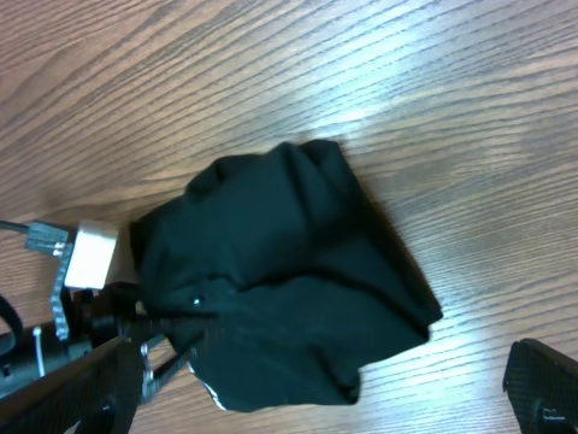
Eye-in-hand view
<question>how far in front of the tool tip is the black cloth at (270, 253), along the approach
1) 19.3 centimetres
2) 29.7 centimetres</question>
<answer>1</answer>
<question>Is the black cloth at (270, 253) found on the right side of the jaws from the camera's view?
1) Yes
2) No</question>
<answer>2</answer>
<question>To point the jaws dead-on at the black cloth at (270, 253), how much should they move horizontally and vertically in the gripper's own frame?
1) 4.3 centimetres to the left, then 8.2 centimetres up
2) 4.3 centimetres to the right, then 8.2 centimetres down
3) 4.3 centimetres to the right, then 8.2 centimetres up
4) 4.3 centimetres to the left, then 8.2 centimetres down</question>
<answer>4</answer>
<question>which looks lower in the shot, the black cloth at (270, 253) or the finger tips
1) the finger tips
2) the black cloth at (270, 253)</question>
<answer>1</answer>
